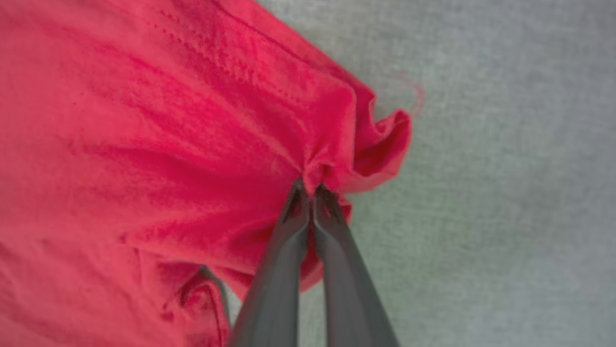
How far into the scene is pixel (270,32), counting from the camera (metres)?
Around 0.092 metres.
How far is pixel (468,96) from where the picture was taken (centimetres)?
Around 9.6 centimetres.
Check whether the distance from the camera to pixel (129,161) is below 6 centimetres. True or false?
False.
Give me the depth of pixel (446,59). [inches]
Around 3.6 inches.
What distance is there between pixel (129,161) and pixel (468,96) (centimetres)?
Around 14.3 centimetres.
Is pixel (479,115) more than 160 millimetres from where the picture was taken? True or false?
False.
